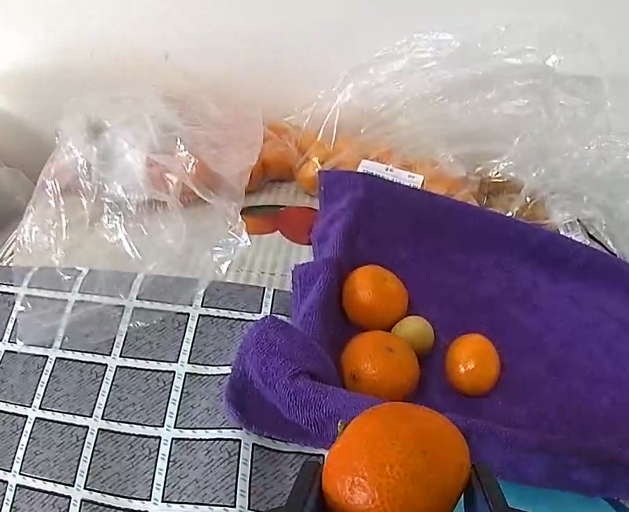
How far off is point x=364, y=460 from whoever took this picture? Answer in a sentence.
Measured from the camera, point x=364, y=460 is 9.4 centimetres away.
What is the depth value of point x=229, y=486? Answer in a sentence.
The estimated depth of point x=229, y=486 from the camera is 17.3 centimetres.
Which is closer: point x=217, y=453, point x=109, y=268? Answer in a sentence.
Looking at point x=217, y=453 and point x=109, y=268, the camera sits closer to point x=217, y=453.
